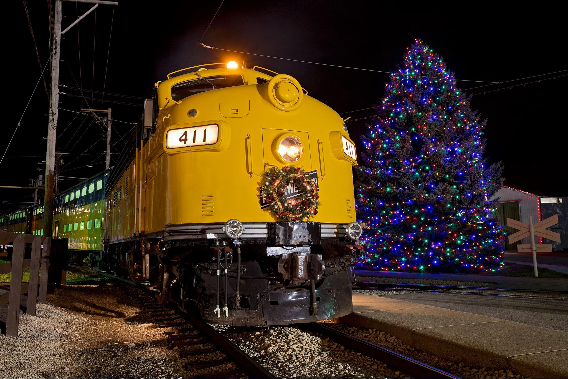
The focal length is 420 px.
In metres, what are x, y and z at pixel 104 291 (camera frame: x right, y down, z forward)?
(-4.67, 2.66, 10.85)

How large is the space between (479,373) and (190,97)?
4932 mm

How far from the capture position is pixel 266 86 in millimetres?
6035

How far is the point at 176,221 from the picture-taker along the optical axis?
554cm

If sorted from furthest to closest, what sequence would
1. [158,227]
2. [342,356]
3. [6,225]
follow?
[6,225] > [158,227] > [342,356]

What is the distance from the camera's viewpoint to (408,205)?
15438mm

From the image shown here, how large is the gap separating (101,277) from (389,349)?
43.4 ft

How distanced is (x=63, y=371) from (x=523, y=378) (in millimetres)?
4659

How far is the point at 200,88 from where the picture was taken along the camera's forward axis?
7.17 metres

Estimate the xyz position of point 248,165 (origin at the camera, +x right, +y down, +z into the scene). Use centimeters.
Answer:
(-47, -32, 561)

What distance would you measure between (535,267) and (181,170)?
40.7 feet

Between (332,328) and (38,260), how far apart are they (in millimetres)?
4947

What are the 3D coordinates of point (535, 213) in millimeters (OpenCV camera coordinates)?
(16543, 1566, 27391)

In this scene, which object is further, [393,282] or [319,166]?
[393,282]

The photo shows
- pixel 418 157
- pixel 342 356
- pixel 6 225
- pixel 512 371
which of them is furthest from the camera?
pixel 6 225

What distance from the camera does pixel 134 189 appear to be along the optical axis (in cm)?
791

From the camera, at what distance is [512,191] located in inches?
1124

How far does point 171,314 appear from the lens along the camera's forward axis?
7.48 metres

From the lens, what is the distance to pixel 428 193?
15.0 meters

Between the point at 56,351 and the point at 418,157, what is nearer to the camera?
the point at 56,351

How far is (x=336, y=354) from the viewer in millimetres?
5070

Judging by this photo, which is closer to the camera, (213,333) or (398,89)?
(213,333)

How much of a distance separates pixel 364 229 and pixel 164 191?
1142 cm
